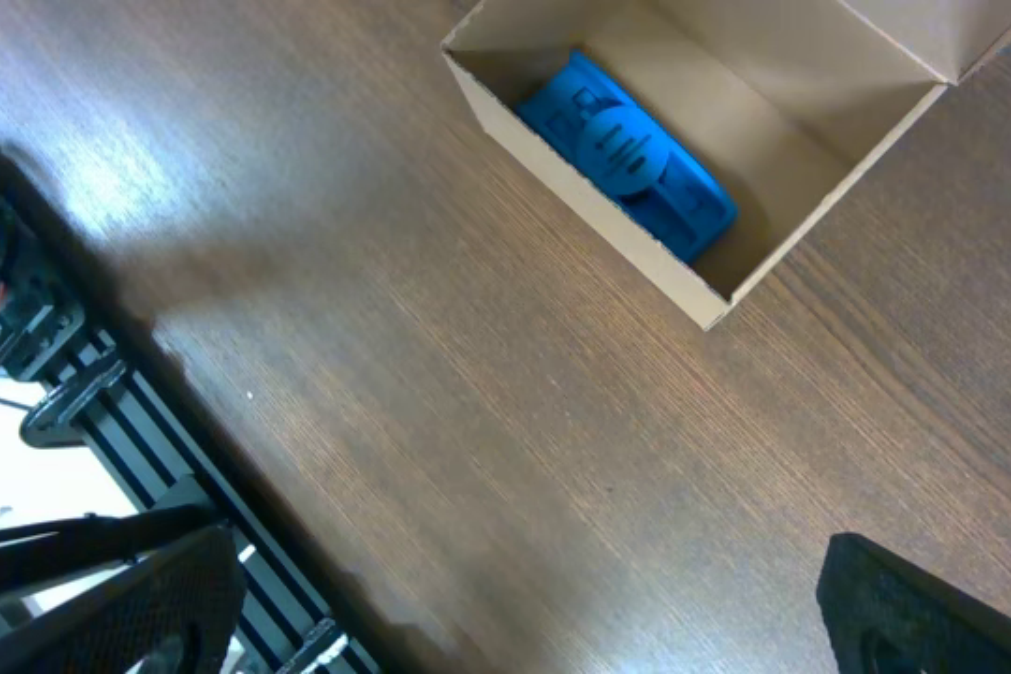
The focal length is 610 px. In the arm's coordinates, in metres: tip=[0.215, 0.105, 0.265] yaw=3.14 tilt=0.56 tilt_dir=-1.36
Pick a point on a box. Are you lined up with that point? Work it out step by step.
Box: pixel (787, 83)
Going straight down, the gripper lands at: (595, 445)
Gap right in the picture ~ 0.112 m
Gap up in the picture ~ 0.209 m
Picture right, in the arm's axes = (cos(yaw), sin(yaw)) = (cos(3.14), sin(3.14)) = (-1.000, 0.002)
Picture up, in the arm's axes = (-sin(yaw), cos(yaw)) = (-0.002, -1.000)
Move = gap right * picture right + gap up * picture up = 0.112 * (-1.000, 0.002) + 0.209 * (-0.002, -1.000) = (-0.112, -0.209) m
New position = tip + move = (0.215, 0.105) + (-0.112, -0.209) = (0.103, -0.104) m
Length of the move = sqrt((-0.112)**2 + (-0.209)**2) = 0.237 m
Lined up (within 0.02 m)? 0.237 >= 0.02, so no
